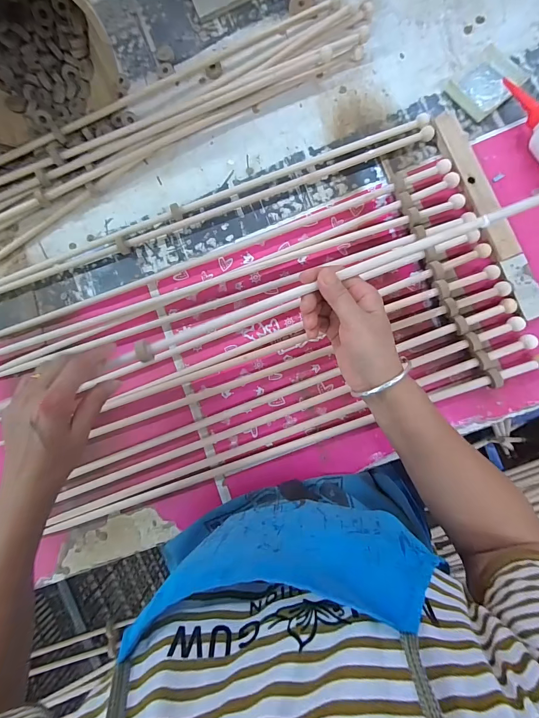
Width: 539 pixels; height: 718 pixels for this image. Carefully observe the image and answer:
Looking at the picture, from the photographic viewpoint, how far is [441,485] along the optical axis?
0.332m

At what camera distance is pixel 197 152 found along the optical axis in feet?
1.531

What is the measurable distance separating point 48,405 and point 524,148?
0.642 meters

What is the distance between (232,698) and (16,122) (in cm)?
70.1

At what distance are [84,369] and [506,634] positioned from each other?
38.3cm

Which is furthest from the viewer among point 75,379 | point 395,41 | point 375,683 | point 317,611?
point 395,41

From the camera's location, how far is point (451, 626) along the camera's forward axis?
0.734 ft

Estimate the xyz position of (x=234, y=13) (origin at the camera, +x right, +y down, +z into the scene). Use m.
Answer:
(-0.055, -0.530, 0.462)

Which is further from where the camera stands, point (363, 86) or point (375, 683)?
point (363, 86)

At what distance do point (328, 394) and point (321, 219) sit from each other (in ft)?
0.803

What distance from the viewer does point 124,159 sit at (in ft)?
1.526

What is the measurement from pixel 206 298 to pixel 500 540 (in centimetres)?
41.7

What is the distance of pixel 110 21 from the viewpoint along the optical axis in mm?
476

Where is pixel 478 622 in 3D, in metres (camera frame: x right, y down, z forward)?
(0.145, 0.183, 0.249)

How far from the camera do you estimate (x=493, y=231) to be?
41.7 centimetres

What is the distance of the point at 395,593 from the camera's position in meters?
0.230

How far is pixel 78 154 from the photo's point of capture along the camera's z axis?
0.452 m

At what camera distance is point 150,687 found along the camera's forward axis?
209 mm

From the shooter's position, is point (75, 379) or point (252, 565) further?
point (75, 379)

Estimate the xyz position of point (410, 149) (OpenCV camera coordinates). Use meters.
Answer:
(0.196, -0.294, 0.443)

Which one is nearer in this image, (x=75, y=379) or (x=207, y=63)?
(x=75, y=379)

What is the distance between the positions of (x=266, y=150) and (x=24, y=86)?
1.216ft

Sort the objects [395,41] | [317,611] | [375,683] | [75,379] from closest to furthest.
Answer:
[375,683] < [317,611] < [75,379] < [395,41]
